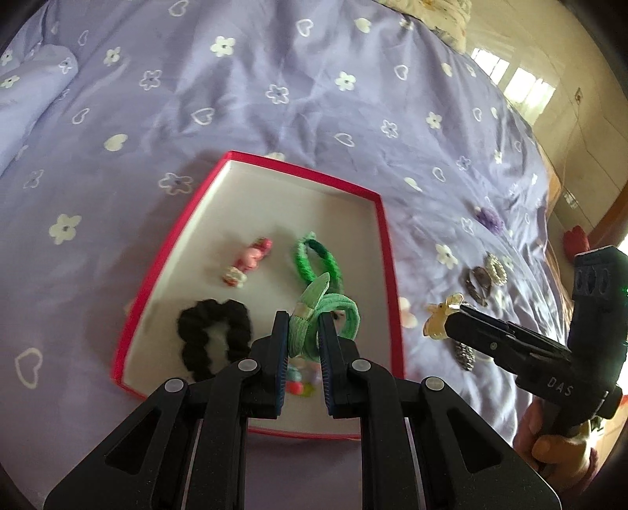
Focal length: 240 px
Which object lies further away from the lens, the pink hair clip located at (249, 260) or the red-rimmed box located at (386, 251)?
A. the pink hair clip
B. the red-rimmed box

B. the red-rimmed box

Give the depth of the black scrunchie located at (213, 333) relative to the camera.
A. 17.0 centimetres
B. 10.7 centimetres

A. 17.0 centimetres

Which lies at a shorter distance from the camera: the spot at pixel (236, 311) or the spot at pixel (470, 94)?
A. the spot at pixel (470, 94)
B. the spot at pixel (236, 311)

B. the spot at pixel (236, 311)

